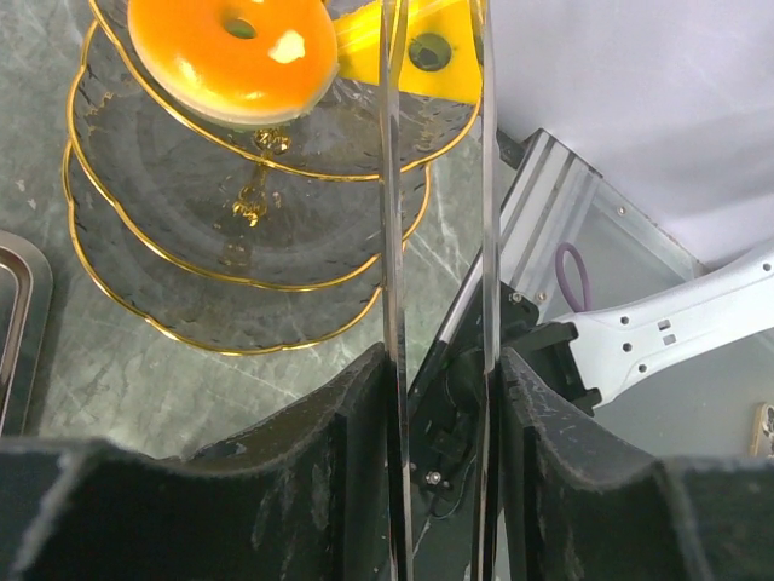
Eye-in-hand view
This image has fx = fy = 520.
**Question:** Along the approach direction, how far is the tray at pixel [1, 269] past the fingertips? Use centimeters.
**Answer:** 14.3 centimeters.

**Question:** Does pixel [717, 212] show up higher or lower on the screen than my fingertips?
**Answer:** Higher.

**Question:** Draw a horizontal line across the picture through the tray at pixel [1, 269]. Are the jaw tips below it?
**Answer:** Yes.

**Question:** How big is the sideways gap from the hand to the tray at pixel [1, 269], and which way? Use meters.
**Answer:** Left by 0.300 meters.

